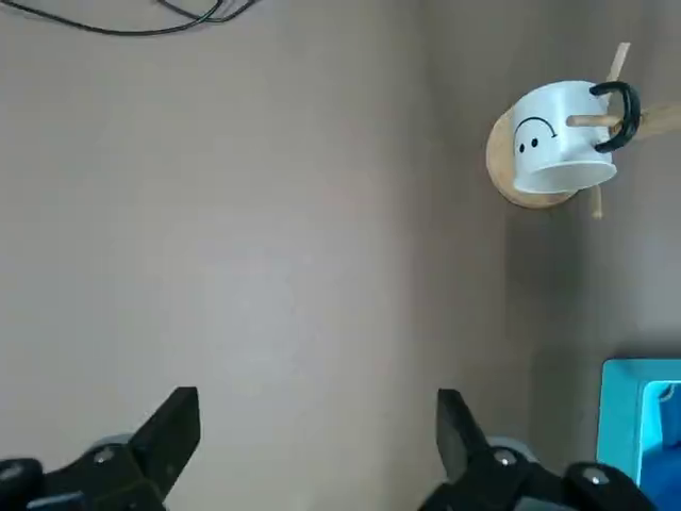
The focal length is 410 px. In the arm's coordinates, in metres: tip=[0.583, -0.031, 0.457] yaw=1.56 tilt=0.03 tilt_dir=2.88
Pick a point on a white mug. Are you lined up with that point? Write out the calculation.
White mug: at (558, 137)
Spot straight below the gripper: (339, 265)
Error right in the picture ≈ 0.208 m
Error up in the picture ≈ 0.142 m
Picture right, in the arm's axes = (cos(yaw), sin(yaw)) = (cos(1.56), sin(1.56)) = (0.011, 1.000)
Picture up, in the arm's axes = (-sin(yaw), cos(yaw)) = (-1.000, 0.011)
Move = error right × picture right + error up × picture up = 0.208 × (0.011, 1.000) + 0.142 × (-1.000, 0.011) = (-0.140, 0.210) m
New position = tip + move = (0.583, -0.031) + (-0.140, 0.210) = (0.443, 0.179) m
Distance to move = √((-0.140)² + 0.210²) = 0.252 m
Lined up (within 0.02 m)? 0.252 ≥ 0.02, so no
